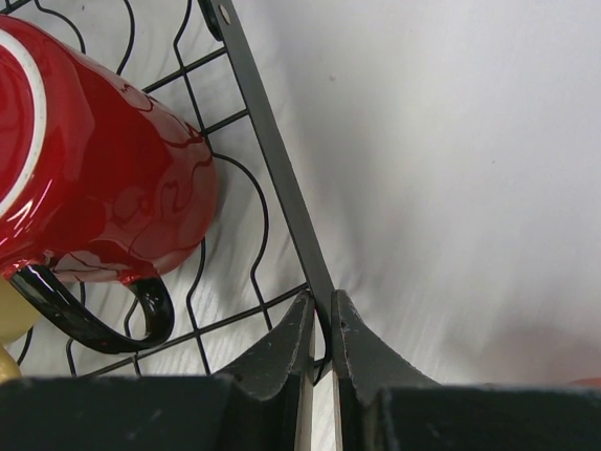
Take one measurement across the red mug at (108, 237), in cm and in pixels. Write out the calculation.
Actual size ≈ 9.9 cm
Opposite edges: (108, 70), (108, 352)
Size in pixels = 352 − 70 = 282 px
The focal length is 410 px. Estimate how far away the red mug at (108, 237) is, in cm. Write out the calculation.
Distance from the camera = focal length × actual size ÷ size in pixels = 410 × 9.9 ÷ 282 = 14.4 cm
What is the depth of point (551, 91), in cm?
19.4
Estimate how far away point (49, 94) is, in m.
0.12
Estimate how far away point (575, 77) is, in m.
0.19
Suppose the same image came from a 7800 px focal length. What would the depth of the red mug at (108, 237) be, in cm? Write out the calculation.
Distance from the camera = focal length × actual size ÷ size in pixels = 7800 × 9.9 ÷ 282 = 273.8 cm
